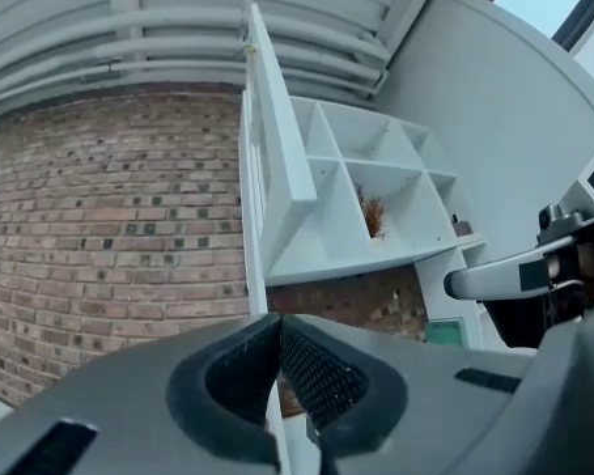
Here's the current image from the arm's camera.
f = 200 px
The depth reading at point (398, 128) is 79 centimeters.
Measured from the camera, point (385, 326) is 77 centimeters away.
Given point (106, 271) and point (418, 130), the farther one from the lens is point (418, 130).
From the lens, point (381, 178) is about 72 centimeters away.
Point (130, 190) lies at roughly 62 centimeters from the camera.
